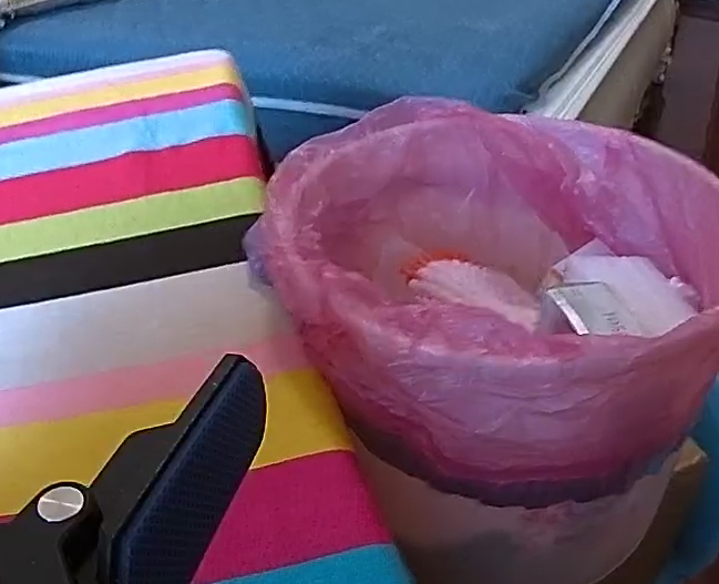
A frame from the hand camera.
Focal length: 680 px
Does the camera see the point at (334, 24) at a greater distance than the point at (493, 519)? True or false?
True.

Where along the depth axis is the point at (408, 204), counting from the camera? Measure in centimetres. Round it. Number only.
40

How far does the camera sit from the point at (496, 372)? Measure in centimetres. Round it. Number only.
23

Estimate the distance between the camera and the point at (285, 446). Measure in centimetres. Round it. Number only.
25

More than 230cm between the camera and the point at (607, 111)? True or false?
False.

how far away is the point at (493, 519) from the point at (161, 292)
Measure in centimetres. Round it. Number only.
18

Could you check if the point at (161, 292) is closer to the camera than 24cm? True or false?
False.

